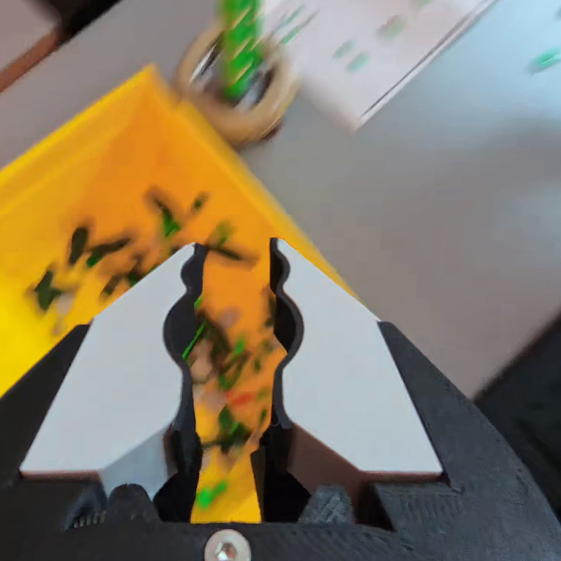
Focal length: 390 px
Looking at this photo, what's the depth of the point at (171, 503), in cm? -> approx. 30.1cm
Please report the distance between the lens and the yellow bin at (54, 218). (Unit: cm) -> approx. 31.0cm
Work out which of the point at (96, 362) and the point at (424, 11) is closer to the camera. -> the point at (96, 362)
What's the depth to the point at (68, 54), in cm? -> approx. 36.8cm
